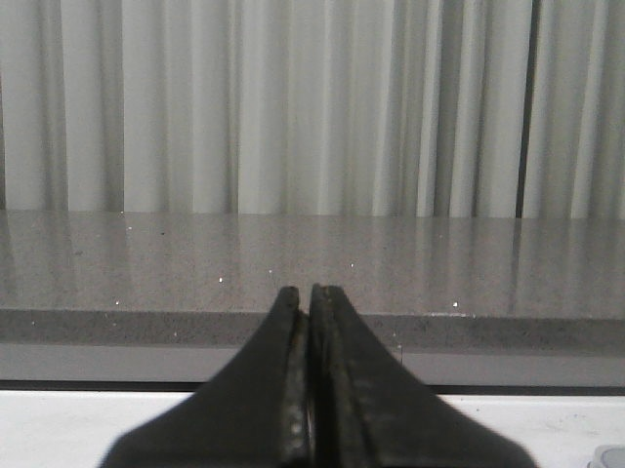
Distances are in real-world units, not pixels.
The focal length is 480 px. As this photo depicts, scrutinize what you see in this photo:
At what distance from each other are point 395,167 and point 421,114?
13.9 cm

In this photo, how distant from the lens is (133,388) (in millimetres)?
558

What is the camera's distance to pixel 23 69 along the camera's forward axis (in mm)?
1068

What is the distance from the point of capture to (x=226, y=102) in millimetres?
1129

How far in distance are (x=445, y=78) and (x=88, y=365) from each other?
96.9 centimetres

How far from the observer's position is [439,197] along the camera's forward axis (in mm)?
1216

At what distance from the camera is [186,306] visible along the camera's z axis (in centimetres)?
55.1

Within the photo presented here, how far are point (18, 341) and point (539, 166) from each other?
112.3cm

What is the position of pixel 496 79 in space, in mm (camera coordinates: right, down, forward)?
(437, -317, 1150)

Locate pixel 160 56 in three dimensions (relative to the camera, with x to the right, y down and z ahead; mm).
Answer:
(-348, -356, 1098)

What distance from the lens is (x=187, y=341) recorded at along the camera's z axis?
0.55 meters

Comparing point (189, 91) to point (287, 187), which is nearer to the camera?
point (189, 91)

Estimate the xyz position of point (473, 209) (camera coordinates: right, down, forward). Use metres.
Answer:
(0.408, -0.008, 1.226)

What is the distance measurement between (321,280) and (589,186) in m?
0.88

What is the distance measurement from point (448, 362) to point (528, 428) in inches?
3.96

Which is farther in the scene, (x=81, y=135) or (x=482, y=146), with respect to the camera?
(x=482, y=146)

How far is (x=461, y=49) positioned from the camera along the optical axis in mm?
1142

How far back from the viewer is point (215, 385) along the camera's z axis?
0.07 m

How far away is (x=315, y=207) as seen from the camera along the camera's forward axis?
3.896 ft

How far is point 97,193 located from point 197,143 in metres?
0.26
